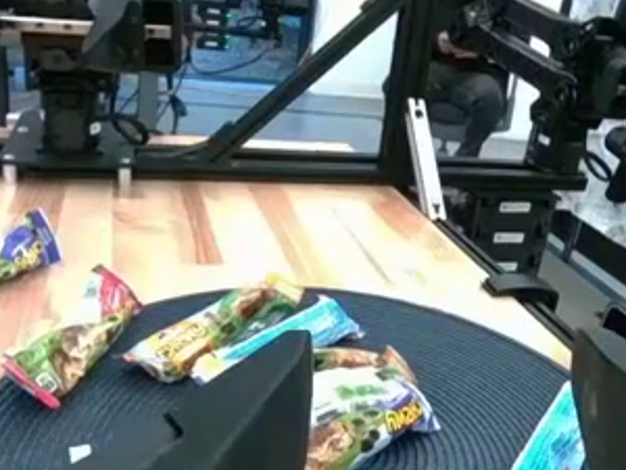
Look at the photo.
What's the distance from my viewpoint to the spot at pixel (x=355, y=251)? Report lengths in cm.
62.1
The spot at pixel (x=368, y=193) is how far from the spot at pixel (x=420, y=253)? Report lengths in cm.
17.3
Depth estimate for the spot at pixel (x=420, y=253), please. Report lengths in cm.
63.1
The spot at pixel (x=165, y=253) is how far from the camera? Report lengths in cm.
57.7
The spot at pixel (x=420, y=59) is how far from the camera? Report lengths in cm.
75.9
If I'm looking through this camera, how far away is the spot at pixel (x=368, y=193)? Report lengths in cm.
78.7
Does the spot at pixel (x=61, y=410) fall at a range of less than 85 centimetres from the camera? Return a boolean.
true
